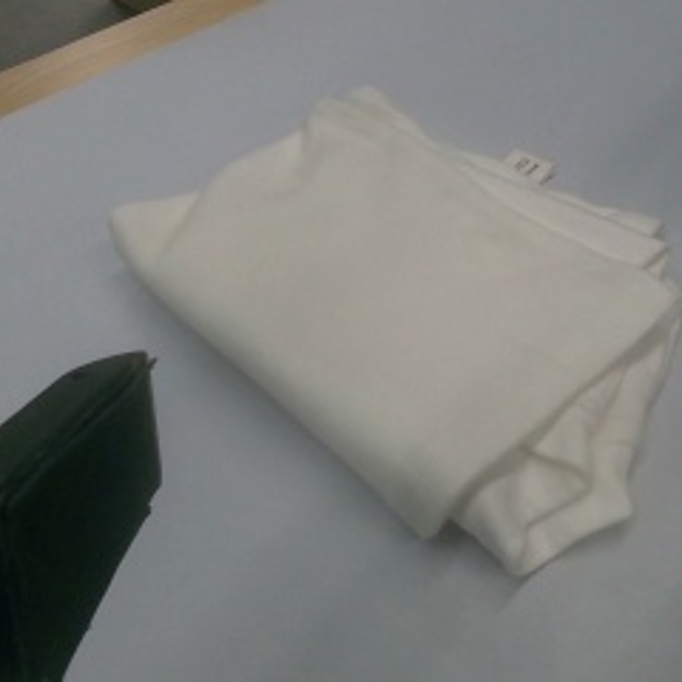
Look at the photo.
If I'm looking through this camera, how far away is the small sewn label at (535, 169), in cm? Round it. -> approx. 28 centimeters
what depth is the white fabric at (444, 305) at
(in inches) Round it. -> approx. 8 inches
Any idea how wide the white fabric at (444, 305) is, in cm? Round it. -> approx. 19 centimeters
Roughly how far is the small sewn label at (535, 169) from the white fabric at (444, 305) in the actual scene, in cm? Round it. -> approx. 12 centimeters
